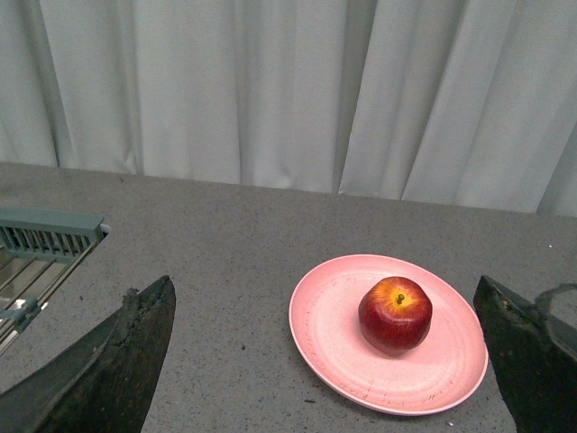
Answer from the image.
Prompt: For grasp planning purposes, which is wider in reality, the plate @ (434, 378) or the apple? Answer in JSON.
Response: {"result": "plate"}

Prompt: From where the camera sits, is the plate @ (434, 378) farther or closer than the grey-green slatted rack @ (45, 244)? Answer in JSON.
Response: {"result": "closer"}

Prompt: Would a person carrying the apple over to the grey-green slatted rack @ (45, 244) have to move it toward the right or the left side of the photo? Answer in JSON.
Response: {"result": "left"}

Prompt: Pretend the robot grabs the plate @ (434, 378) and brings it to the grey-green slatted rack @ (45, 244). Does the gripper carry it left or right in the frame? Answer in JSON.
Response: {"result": "left"}

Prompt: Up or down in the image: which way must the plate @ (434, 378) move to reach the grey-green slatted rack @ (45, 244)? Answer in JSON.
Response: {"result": "up"}

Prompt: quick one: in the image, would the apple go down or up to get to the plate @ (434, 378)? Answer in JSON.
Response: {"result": "down"}

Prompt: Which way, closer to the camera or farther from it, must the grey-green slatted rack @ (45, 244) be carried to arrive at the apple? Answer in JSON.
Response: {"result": "closer"}

